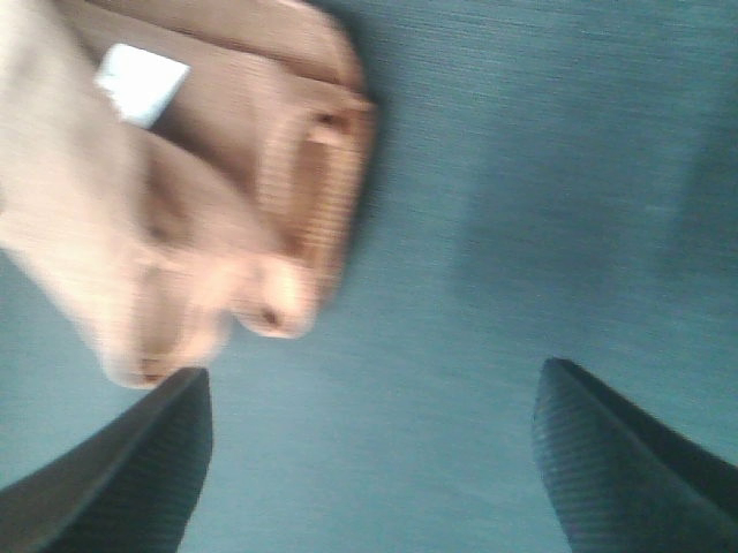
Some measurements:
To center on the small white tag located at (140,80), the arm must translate left.
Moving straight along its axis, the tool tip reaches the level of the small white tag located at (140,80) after 0.132 m.
